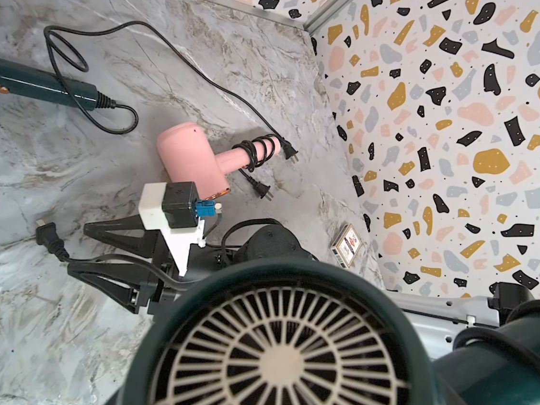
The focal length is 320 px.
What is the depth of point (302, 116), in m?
0.77
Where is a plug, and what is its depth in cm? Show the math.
Position in the image: (47, 237)
Endpoints: (38, 219), (60, 260)
Size in pixels = √((60 − 38)² + (260 − 219)²) = 47 px
Actual size ≈ 5.7 cm
Depth = focal length × actual size ÷ size in pixels = 320 × 5.7 ÷ 47 = 38.8 cm
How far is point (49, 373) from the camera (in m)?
0.36
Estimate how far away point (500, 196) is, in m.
0.70
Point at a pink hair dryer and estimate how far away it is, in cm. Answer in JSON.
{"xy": [191, 161], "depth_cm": 46.7}
